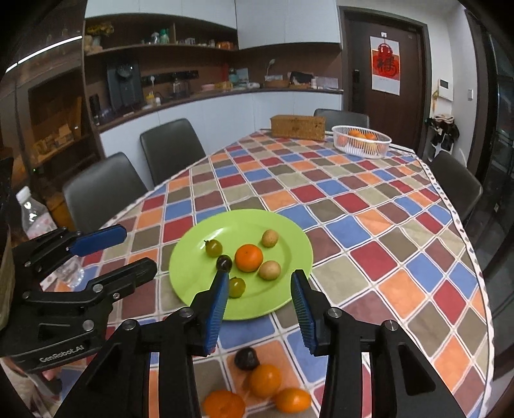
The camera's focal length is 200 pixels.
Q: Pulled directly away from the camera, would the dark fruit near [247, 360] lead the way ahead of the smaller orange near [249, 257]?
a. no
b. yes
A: a
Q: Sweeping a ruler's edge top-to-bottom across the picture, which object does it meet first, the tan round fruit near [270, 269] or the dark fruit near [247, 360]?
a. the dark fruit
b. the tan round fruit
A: b
